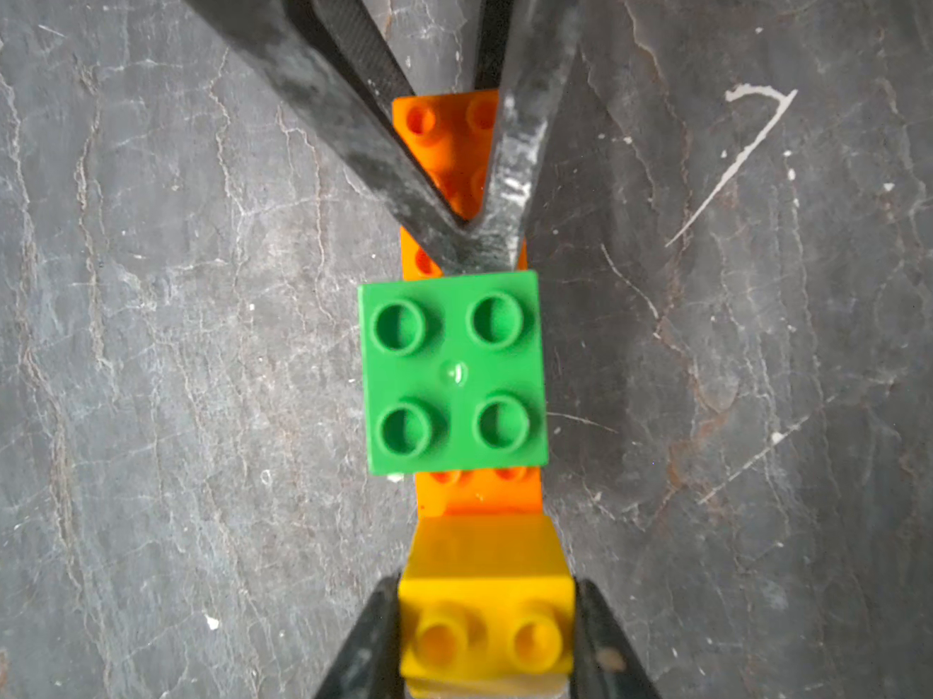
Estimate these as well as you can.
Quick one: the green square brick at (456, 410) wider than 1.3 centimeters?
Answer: Yes.
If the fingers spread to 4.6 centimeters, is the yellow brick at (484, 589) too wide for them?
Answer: No.
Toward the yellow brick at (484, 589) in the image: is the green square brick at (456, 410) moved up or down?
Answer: down
